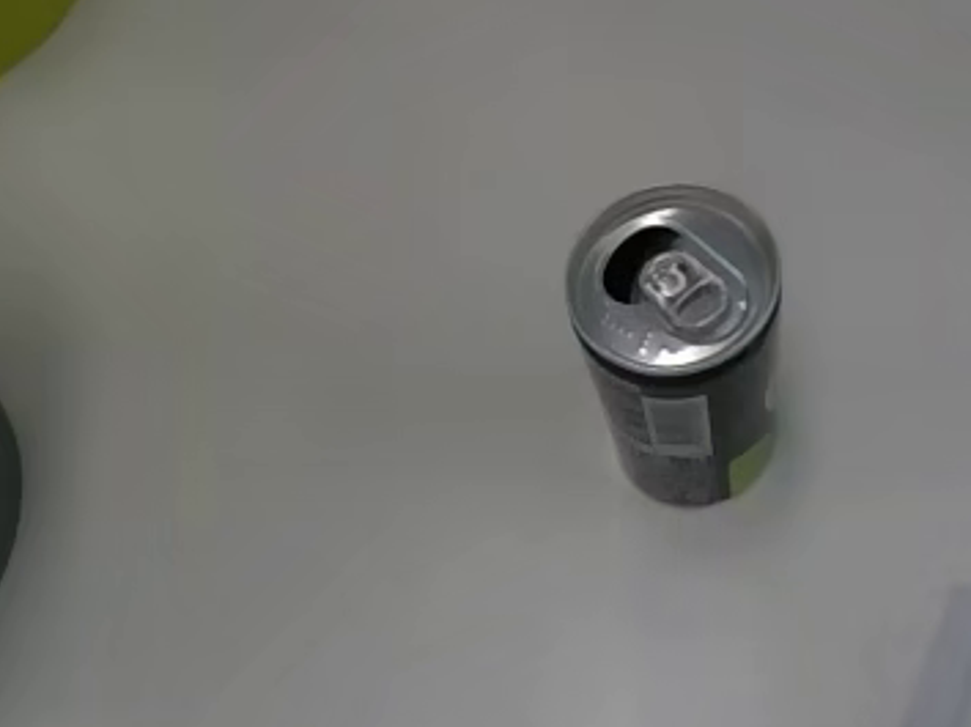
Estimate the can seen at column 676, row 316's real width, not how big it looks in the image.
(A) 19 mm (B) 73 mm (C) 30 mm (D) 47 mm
D
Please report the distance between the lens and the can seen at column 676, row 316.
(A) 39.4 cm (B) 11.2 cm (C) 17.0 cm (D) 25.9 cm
D
